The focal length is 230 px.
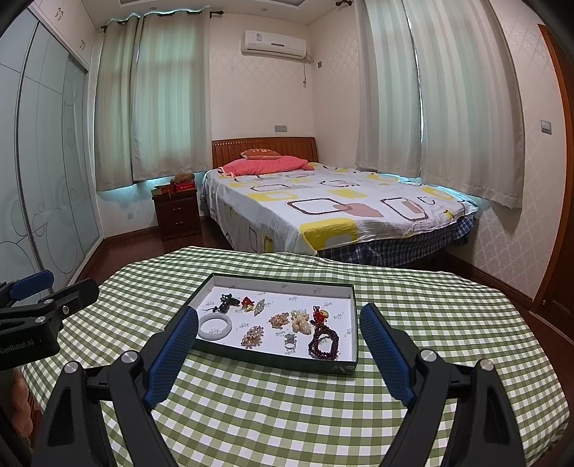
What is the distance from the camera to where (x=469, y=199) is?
50.53 inches

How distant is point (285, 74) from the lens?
2521 millimetres

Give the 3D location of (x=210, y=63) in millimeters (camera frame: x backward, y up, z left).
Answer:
(-2076, 2005, 856)

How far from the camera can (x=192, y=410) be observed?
0.234 metres

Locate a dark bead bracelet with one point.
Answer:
[324, 342]

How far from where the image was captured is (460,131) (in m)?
1.171

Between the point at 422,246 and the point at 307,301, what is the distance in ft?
2.779

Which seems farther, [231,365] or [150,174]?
[150,174]

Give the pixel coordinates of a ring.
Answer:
(290,345)

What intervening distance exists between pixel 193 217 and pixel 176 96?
1.375m

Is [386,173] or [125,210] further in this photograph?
[125,210]

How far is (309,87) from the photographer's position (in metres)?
2.715

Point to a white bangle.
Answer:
[215, 328]

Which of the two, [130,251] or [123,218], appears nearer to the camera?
[130,251]

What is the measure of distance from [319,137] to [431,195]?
1.930 m

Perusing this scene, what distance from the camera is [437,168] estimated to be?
145.4cm

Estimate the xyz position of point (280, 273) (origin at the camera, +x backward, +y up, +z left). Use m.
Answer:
(-0.589, -0.102, 0.017)

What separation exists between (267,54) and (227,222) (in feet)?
7.604

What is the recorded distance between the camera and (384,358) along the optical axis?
0.085 meters

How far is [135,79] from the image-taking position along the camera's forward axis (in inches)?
64.75
